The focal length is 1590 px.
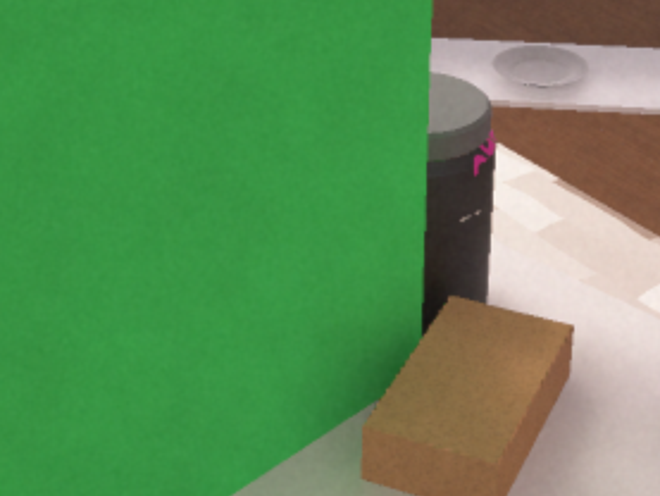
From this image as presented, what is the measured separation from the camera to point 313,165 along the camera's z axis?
2.082 ft

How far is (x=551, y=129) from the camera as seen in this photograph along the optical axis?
2.48 m

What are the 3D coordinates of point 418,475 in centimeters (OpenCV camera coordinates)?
(3.6, 9.4, 67.1)

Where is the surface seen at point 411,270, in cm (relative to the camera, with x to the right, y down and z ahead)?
(3.6, 1.0, 71.5)

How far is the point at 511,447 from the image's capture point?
0.67 metres

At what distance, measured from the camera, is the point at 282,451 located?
2.271ft

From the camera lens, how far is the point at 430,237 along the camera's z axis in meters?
0.74

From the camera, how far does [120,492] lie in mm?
621

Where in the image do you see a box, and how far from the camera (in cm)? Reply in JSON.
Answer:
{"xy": [468, 406], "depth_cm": 68.2}

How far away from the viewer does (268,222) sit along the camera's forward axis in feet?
2.06

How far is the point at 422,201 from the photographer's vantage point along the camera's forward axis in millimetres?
701
